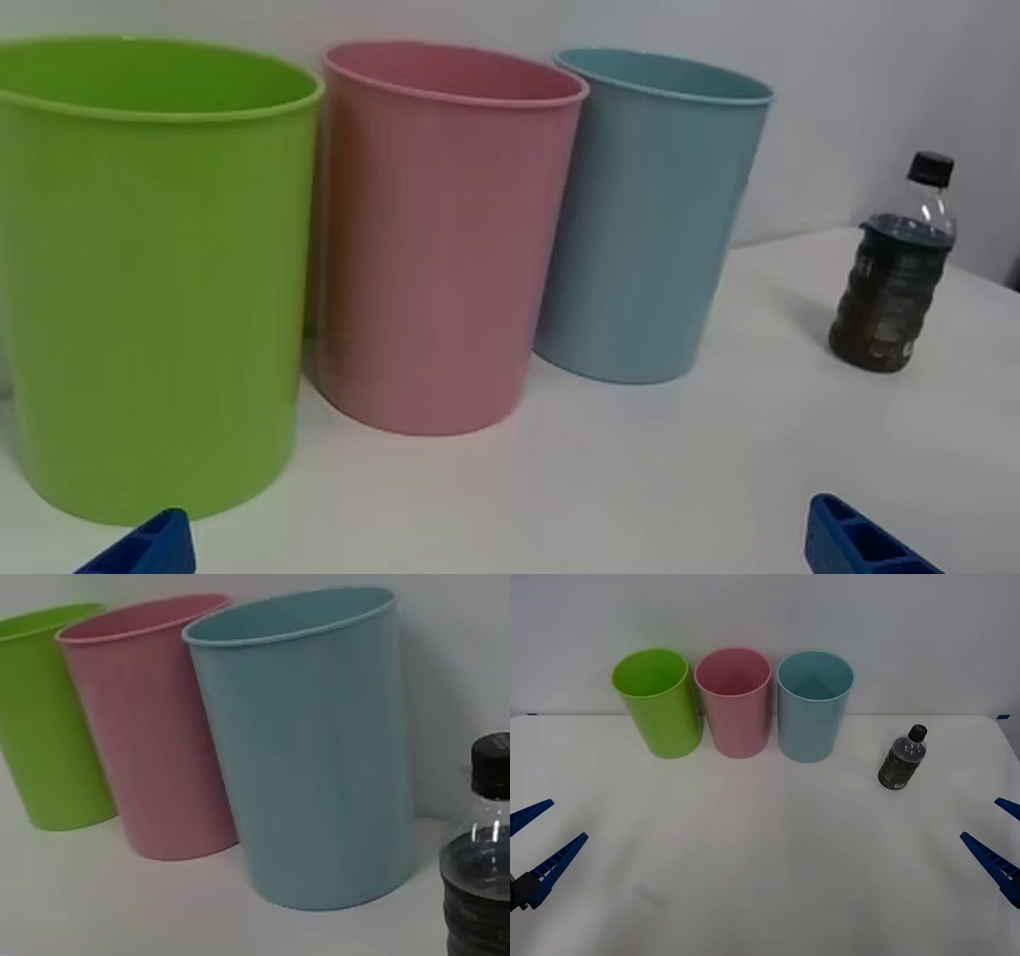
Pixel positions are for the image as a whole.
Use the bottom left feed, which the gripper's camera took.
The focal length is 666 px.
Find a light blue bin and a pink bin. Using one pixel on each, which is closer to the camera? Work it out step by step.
Light blue bin: pixel (310, 747), depth ≈ 45.5 cm
Pink bin: pixel (151, 730), depth ≈ 56.2 cm
Depths: 45.5 < 56.2
Answer: light blue bin
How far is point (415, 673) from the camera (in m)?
0.552
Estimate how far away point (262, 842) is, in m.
0.506
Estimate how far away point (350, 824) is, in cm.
48.4
